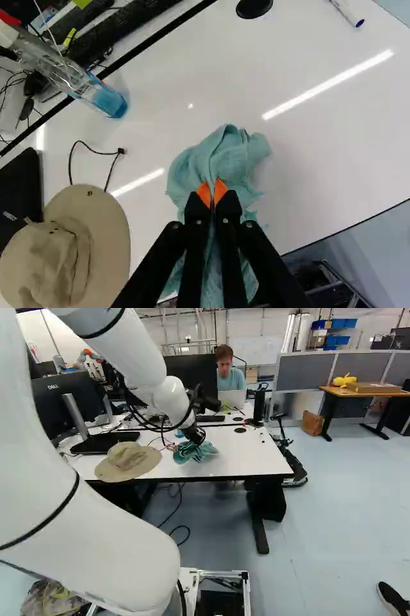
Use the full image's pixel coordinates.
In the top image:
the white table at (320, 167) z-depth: 10 in
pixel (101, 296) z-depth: 11 in
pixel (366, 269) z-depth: 30 in
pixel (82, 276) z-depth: 11 in
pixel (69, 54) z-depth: 19 in
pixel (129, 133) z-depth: 15 in
